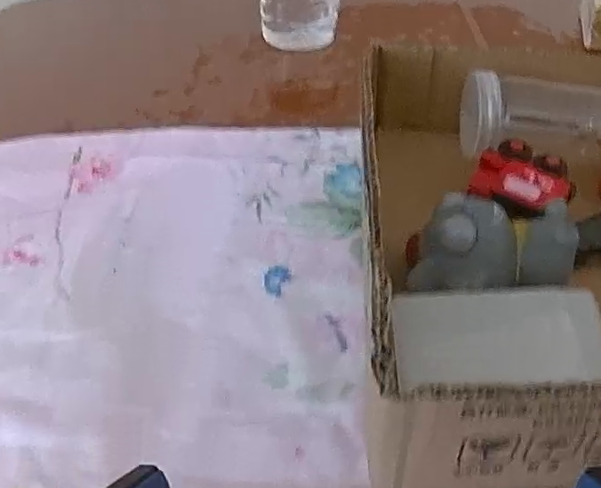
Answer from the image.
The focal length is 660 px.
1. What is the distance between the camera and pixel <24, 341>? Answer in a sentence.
Along the camera's viewing axis, pixel <24, 341> is 0.302 m out.
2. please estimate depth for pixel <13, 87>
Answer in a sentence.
In this image, the depth of pixel <13, 87> is roughly 0.501 m.
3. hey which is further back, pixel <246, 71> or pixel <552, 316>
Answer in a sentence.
Checking pixel <246, 71> against pixel <552, 316>, the farther from the camera turns out to be pixel <246, 71>.
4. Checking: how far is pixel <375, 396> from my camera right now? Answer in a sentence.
Measured from the camera, pixel <375, 396> is 0.201 m away.
